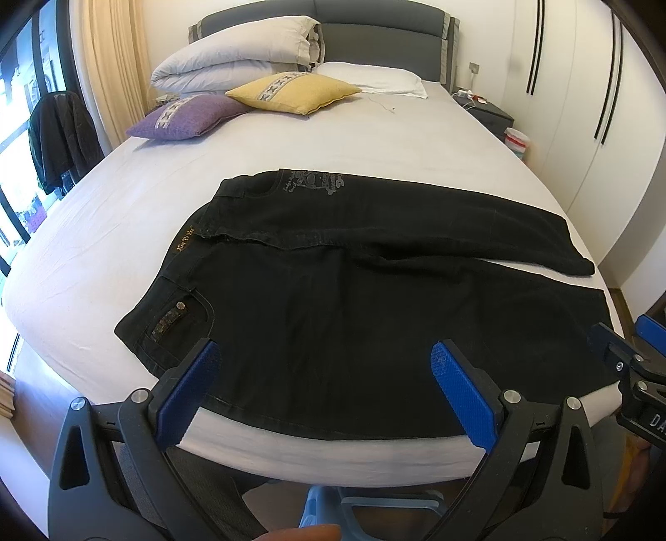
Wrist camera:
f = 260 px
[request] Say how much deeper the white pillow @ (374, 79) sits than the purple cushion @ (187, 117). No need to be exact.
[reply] 50 cm
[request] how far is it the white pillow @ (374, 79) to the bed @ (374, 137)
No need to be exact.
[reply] 102 cm
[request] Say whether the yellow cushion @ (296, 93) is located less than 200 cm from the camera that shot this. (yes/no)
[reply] yes
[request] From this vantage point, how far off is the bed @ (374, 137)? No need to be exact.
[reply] 72 cm
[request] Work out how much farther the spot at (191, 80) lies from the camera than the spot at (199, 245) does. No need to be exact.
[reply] 90 cm
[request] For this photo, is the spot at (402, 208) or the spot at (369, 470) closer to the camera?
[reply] the spot at (369, 470)
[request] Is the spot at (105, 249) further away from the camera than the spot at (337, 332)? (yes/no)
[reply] yes
